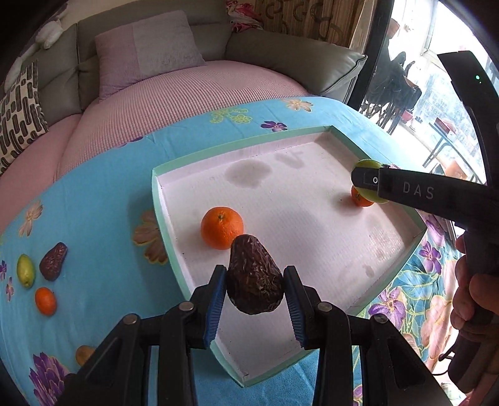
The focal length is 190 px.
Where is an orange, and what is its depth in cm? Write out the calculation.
Pixel: (222, 223)
Edges: (205, 243), (235, 211)
Size in pixels = sqrt((235 - 205)^2 + (243 - 211)^2) = 44 px
Real size ≈ 3.9 cm
Distance from the camera = focal length * real size / size in pixels = 190 * 3.9 / 44 = 16.8 cm
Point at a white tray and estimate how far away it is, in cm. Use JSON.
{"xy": [288, 188], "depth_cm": 23.3}
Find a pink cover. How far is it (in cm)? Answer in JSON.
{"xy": [162, 100], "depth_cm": 35.2}
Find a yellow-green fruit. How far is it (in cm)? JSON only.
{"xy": [366, 193], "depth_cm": 15.6}
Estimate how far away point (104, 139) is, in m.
0.286
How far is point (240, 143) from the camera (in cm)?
23.5
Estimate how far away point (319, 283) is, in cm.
17.2
